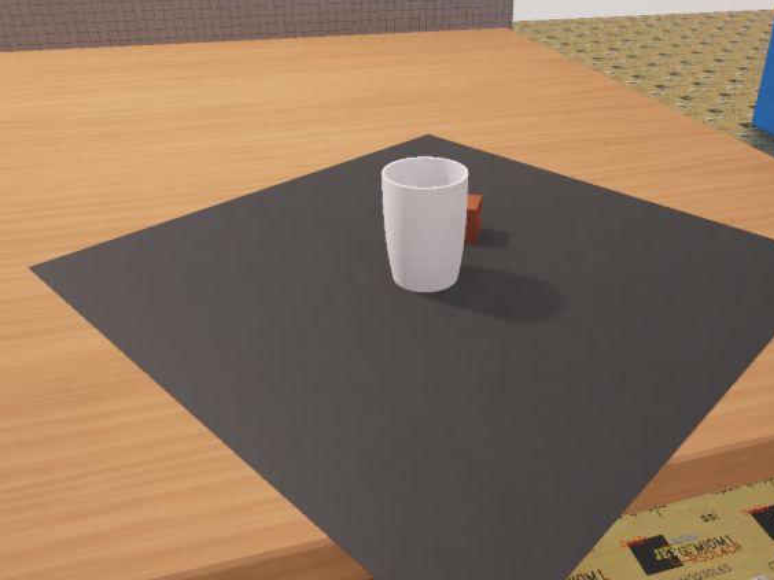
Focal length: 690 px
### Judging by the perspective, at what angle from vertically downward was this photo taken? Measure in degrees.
59°

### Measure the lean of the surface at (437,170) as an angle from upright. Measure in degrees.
0°

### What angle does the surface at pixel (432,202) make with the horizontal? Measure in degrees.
90°

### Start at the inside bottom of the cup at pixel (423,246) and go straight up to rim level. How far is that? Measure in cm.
6.8 centimeters

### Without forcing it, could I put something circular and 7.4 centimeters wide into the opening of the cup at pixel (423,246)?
no

